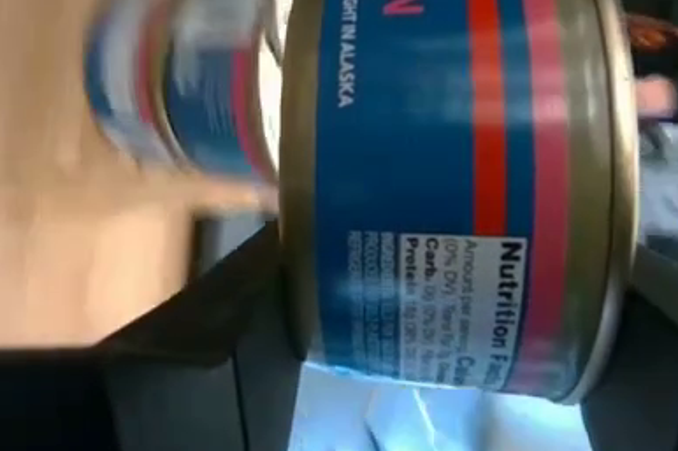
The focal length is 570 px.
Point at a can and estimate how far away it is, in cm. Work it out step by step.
Position in the image: (452, 162)
Edge pixels: (281, 164), (636, 164)
Apparent size = 636 − 281 = 355 px
Actual size ≈ 4.6 cm
Depth = focal length × actual size ÷ apparent size = 570 × 4.6 ÷ 355 = 7.4 cm
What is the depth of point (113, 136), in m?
0.21
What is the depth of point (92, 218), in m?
0.22
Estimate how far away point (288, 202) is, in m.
0.08
